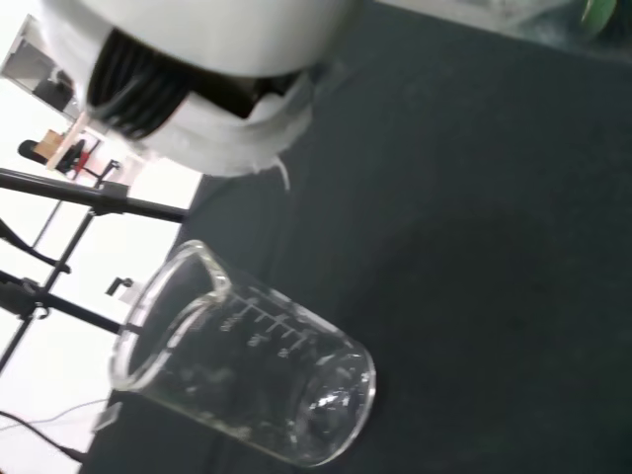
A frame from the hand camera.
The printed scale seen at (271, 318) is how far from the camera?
0.246 m

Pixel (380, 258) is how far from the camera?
0.319 m

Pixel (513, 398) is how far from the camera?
0.206 m

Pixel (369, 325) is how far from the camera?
0.294 m

